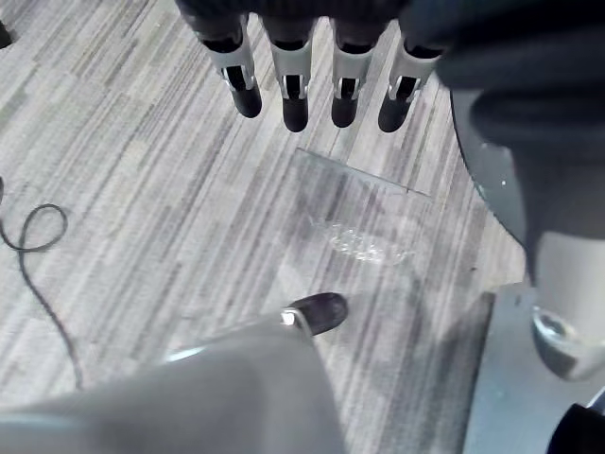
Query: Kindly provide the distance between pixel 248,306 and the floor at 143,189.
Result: Approx. 31.5 cm
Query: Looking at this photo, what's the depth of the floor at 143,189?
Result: Approx. 56.4 cm
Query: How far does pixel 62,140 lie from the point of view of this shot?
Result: Approx. 57.9 cm
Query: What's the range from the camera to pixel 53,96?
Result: Approx. 60.9 cm
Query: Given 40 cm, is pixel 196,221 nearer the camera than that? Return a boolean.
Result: False
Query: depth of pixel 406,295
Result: Approx. 55.3 cm
